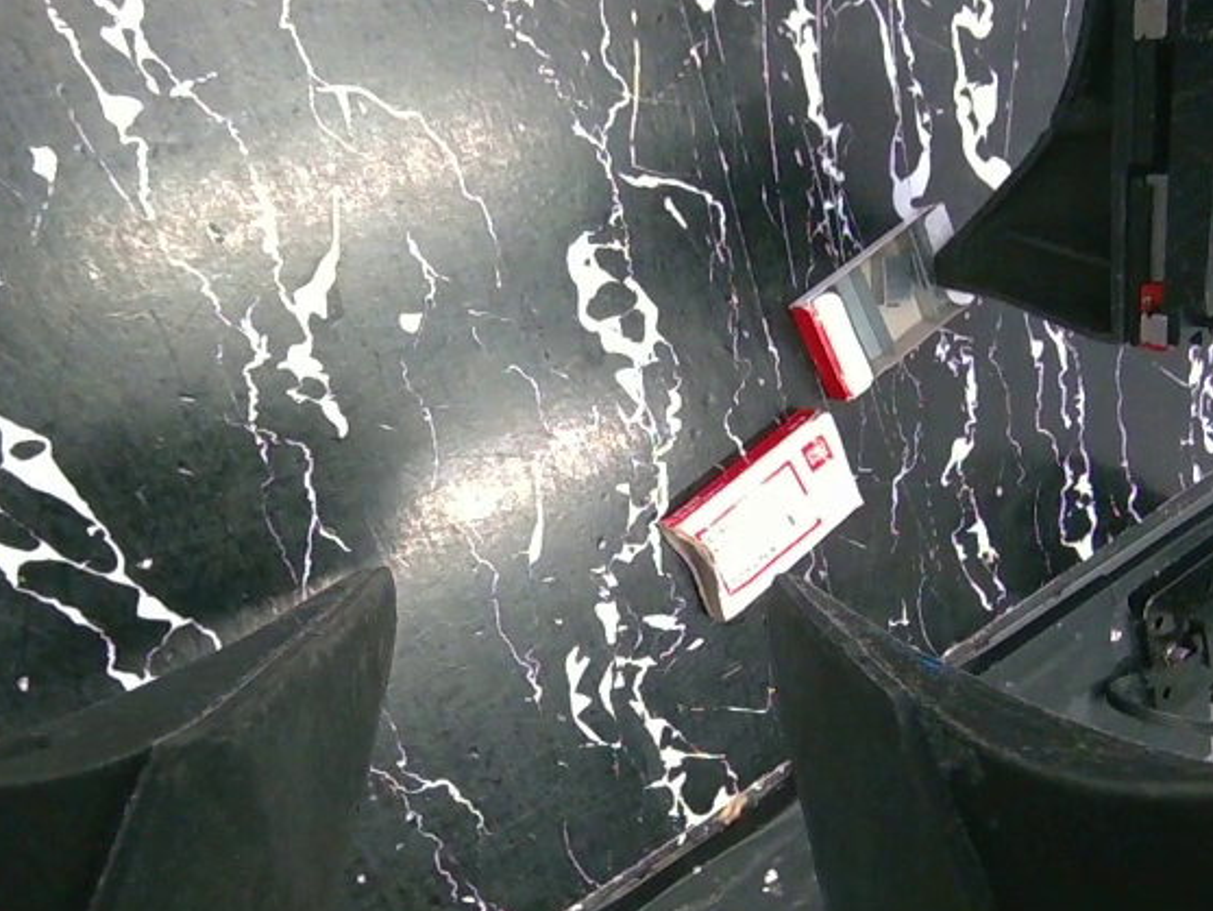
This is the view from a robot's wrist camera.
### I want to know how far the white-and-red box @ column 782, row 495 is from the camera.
11.2 inches.

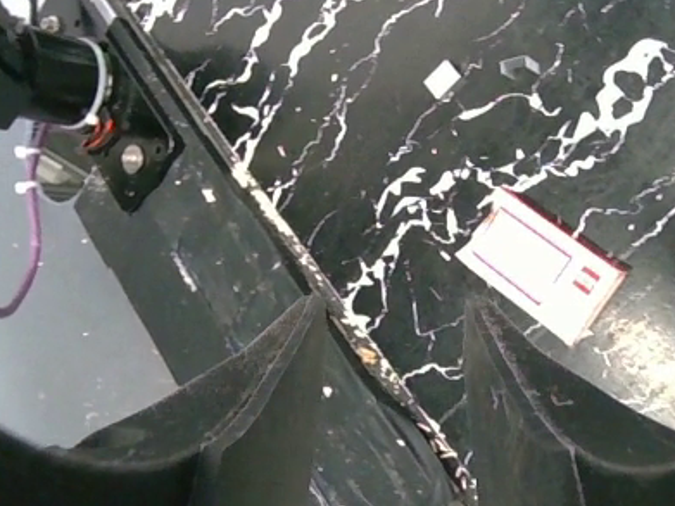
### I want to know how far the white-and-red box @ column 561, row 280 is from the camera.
11.6 inches.

